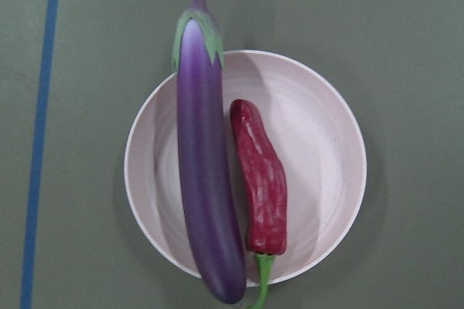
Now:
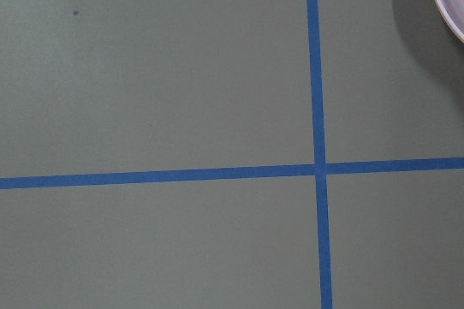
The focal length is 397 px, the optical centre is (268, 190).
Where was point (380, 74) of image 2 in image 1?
[94, 258]
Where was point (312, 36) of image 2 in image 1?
[33, 214]
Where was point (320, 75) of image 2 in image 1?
[35, 255]
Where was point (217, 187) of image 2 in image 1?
out of view
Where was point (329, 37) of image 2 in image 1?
[48, 216]
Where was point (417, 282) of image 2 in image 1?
out of view
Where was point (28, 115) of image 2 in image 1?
out of view
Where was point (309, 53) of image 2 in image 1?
[27, 231]
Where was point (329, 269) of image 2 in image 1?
out of view
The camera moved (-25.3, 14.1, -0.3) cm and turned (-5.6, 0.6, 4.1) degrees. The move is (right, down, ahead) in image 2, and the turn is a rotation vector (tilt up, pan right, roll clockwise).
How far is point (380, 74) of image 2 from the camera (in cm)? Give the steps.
Match in image 1: (94, 258)
Lens distortion: small
Corrected for the turn = (94, 258) rotated by (5.6, -0.6, -4.1) degrees = (95, 231)
Shift in x = 95 - 380 = -285 px
Pixels from centre = 95 - 268 = -173 px
Depth = (focal length * move right - pixels from centre * move ahead) / shift = (397 * (-25.3) - (-173) * (-0.3)) / (-285) = (-10044.1 - 51.9) / (-285) = -10096 / (-285) = 35.4 cm
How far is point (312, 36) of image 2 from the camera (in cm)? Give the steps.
Match in image 1: (33, 214)
Lens distortion: small
Corrected for the turn = (33, 214) rotated by (5.6, -0.6, -4.1) degrees = (29, 192)
Shift in x = 29 - 312 = -283 px
Pixels from centre = 29 - 268 = -239 px
Depth = (focal length * move right - pixels from centre * move ahead) / shift = (397 * (-25.3) - (-239) * (-0.3)) / (-283) = (-10044.1 - 71.7) / (-283) = -10115.8 / (-283) = 35.7 cm
